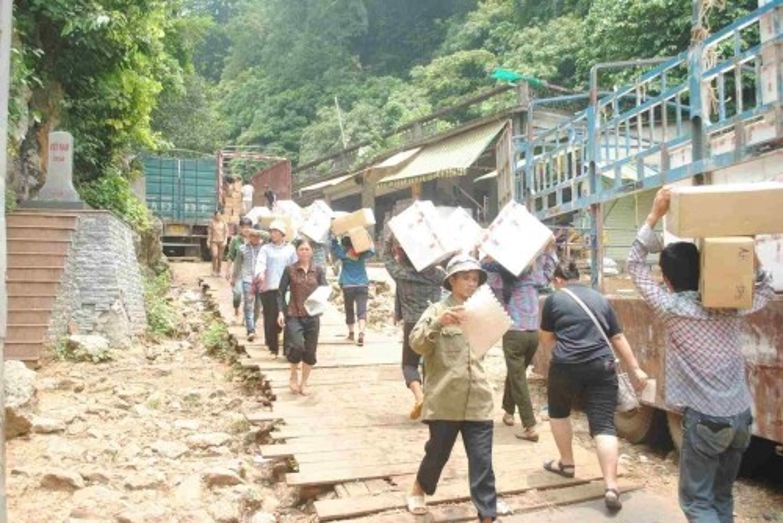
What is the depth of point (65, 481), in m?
4.391
